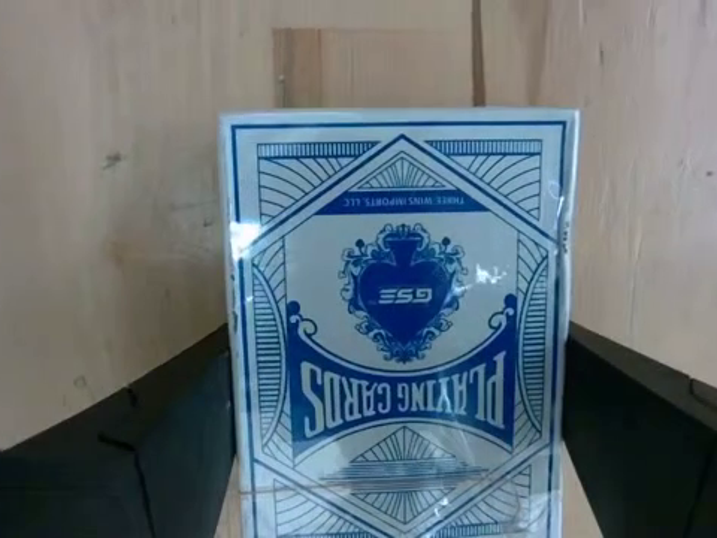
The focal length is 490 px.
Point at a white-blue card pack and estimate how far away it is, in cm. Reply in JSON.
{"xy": [398, 211], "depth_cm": 8.3}
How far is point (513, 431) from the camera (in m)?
0.091
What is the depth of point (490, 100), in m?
0.101
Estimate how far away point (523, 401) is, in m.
0.090
